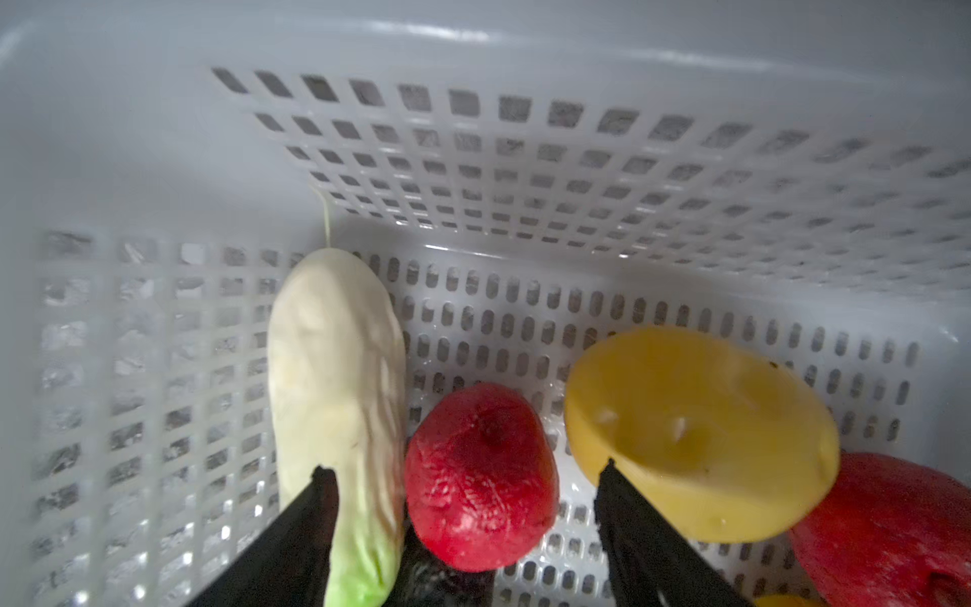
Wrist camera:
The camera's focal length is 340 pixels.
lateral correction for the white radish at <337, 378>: Left.
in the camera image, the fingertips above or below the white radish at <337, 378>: Below.
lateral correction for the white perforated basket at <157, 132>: Left.
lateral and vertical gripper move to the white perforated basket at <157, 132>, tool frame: 7.6cm to the left and 8.3cm up.
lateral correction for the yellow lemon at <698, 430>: Right.
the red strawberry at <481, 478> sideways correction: 0.5cm to the right.
